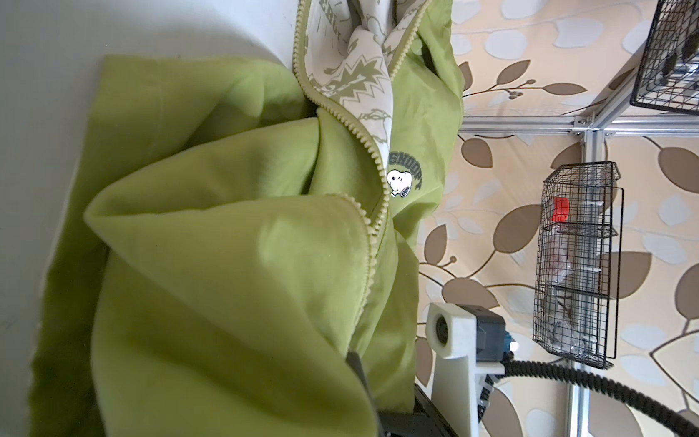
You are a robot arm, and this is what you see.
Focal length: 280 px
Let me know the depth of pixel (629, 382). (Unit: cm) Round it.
63 cm
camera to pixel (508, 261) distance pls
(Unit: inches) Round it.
29 in
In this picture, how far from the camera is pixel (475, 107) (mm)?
749 mm
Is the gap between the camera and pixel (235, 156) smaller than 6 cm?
no
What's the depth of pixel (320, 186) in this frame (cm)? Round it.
15 cm
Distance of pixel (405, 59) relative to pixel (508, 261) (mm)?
650 mm
